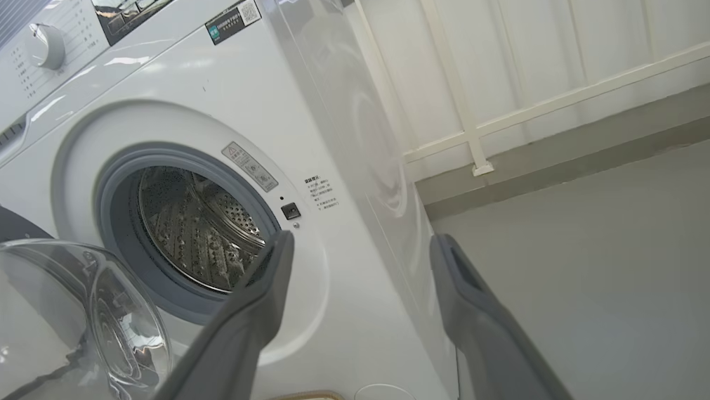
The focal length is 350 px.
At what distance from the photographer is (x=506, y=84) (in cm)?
109.6

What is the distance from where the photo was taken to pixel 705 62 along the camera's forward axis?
1.01m

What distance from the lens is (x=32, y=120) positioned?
47.4 cm

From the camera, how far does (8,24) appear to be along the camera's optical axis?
1.21 metres

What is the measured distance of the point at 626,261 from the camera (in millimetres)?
709

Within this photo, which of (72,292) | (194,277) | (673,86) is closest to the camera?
(72,292)

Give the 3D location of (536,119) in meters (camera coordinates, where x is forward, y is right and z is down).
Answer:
(1.192, 0.626, -0.279)

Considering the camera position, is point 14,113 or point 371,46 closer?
point 14,113

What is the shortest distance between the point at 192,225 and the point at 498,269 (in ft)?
2.32

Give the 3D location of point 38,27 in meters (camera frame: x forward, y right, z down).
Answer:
(0.413, -0.407, -0.220)

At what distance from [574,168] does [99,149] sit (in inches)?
46.71

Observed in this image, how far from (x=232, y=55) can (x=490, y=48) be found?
0.94 metres

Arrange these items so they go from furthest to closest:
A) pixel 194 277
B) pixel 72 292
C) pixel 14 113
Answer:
1. pixel 194 277
2. pixel 14 113
3. pixel 72 292

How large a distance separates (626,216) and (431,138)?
1.953ft

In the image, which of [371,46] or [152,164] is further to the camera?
[371,46]

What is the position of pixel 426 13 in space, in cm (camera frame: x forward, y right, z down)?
(99.9, 21.0, -54.9)

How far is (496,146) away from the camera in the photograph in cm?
124.9

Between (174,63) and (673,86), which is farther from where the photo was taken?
(673,86)

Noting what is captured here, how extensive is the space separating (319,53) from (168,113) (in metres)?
0.21

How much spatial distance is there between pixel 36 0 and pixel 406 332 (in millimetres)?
1647

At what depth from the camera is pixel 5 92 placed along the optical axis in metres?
0.47

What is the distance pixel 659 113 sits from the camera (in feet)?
3.40

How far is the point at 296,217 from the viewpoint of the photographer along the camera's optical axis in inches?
18.19
